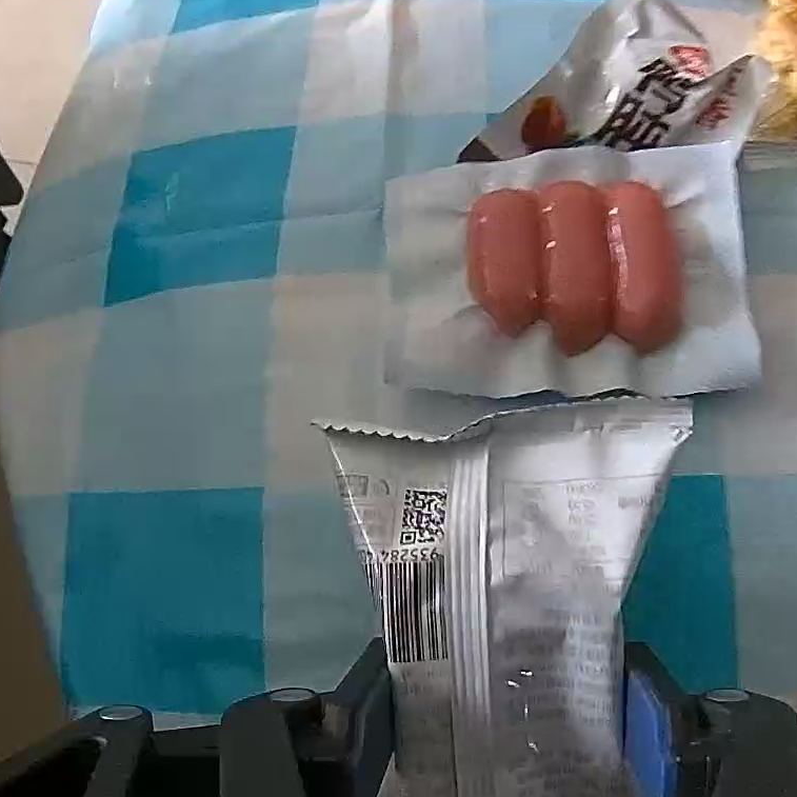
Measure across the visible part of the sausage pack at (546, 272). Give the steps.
Actual size ≈ 8.9 cm
Endpoints: (389, 276), (744, 268)
Size in pixels = √((744 − 389)² + (276 − 268)²) = 355 px
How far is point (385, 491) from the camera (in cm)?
13.6
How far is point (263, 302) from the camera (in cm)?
18.9
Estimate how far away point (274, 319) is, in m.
0.19
